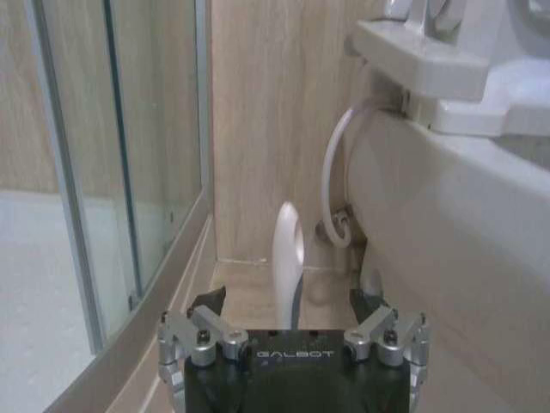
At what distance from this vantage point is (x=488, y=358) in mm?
315

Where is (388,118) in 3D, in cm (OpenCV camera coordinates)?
(18.5, -11.2, 45.9)

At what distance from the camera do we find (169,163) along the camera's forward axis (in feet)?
2.10

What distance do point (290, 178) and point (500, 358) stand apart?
509 millimetres

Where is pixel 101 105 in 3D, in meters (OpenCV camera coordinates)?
(-0.240, -0.106, 0.381)

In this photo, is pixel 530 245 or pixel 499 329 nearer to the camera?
pixel 530 245

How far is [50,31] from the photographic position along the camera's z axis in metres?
0.28

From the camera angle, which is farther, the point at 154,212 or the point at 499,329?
the point at 154,212

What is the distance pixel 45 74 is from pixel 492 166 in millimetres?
454

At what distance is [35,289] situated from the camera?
567 mm

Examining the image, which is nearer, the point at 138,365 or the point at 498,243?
the point at 498,243

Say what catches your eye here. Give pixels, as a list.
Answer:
- toilet brush [287,245]

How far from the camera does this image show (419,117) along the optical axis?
39.9 cm

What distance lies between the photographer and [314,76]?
0.66 meters

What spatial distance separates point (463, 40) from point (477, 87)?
180 millimetres

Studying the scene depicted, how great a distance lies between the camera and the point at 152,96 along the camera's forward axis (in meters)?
0.54

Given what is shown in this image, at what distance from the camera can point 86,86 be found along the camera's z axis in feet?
1.12

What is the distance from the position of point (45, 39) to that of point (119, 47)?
0.490 ft
